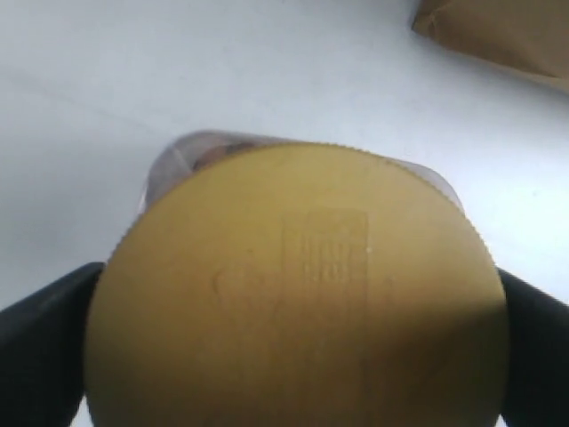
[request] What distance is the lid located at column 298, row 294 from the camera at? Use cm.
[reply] 8.0 cm
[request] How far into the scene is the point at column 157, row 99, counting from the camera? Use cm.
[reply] 24.8 cm
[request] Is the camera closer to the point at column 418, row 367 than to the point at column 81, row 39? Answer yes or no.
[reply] yes
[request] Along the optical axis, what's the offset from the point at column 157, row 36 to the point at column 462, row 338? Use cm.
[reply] -16.3 cm
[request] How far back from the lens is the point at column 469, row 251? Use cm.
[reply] 8.3 cm
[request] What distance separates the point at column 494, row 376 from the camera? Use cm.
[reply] 8.4 cm
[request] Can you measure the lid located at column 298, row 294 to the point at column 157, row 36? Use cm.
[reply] 21.1 cm
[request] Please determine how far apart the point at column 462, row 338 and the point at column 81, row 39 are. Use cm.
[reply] 24.3 cm
